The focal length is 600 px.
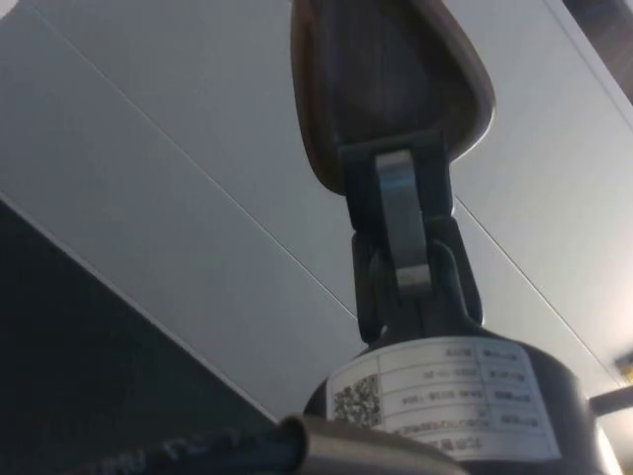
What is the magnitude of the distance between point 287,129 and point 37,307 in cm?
77.5

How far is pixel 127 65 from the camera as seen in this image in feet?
4.427

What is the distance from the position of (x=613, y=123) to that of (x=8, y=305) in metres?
1.533

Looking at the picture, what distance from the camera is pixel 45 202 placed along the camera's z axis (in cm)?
149.6

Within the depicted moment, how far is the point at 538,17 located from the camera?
1342 mm

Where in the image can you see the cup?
(389, 79)

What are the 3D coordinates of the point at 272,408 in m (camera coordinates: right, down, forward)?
(-0.142, 0.494, 1.861)

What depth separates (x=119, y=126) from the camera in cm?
141.4

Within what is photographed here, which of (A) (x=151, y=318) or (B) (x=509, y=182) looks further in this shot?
(A) (x=151, y=318)

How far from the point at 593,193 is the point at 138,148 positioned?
3.700 ft

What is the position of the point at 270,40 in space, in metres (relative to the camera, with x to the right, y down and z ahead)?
(-0.106, -0.459, 1.334)

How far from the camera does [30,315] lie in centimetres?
152.1

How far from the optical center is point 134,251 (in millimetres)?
1578

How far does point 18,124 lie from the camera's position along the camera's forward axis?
1397 mm

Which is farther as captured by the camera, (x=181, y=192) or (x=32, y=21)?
(x=181, y=192)

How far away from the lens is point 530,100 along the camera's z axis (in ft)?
4.650

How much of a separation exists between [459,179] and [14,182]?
3.563 ft

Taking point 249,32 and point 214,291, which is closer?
point 249,32
